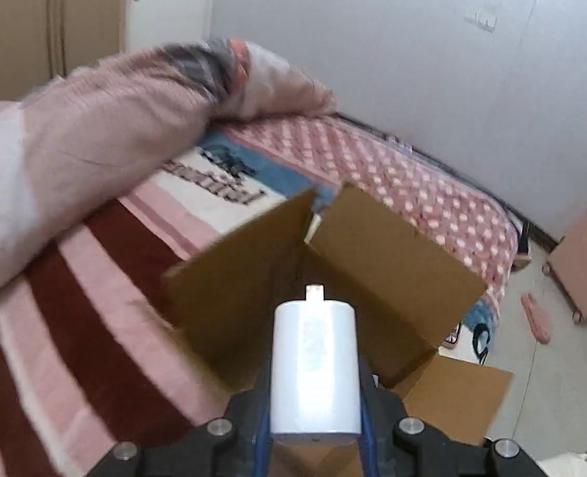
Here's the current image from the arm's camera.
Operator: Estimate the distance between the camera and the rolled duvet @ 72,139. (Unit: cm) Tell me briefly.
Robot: Depth: 42.4 cm.
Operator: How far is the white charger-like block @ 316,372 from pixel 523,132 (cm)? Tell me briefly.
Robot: About 191.4 cm.
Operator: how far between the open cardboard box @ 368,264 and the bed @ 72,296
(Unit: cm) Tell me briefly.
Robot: Looks like 38.1 cm.
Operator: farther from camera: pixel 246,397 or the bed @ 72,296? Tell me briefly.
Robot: It would be the bed @ 72,296.
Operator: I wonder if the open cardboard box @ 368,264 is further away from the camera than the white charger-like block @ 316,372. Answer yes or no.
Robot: yes
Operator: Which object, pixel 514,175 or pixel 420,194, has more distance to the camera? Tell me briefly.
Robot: It would be pixel 514,175.
